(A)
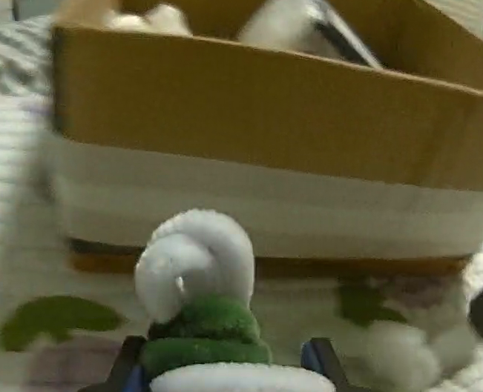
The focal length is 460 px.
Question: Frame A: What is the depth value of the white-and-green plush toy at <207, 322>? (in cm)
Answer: 10.5 centimetres.

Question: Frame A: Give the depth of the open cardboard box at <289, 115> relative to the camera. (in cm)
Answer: 14.9 centimetres.

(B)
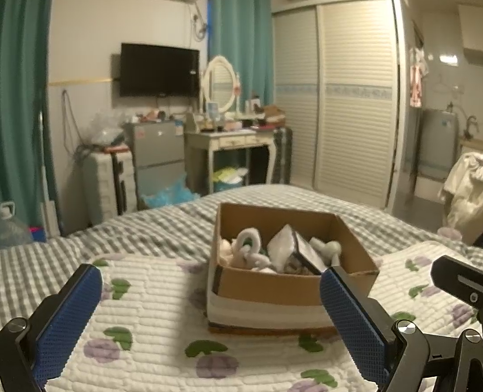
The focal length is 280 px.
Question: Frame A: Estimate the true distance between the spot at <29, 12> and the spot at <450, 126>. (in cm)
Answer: 168.6 centimetres.

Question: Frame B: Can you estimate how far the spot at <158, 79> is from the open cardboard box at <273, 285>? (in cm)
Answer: 209.5 centimetres.

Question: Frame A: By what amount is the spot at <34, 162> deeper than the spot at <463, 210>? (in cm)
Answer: 4.7 centimetres.

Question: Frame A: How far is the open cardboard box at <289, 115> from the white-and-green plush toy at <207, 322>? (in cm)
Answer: 7.5 centimetres.

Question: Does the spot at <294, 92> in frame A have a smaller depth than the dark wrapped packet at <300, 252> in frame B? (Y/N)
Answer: Y.

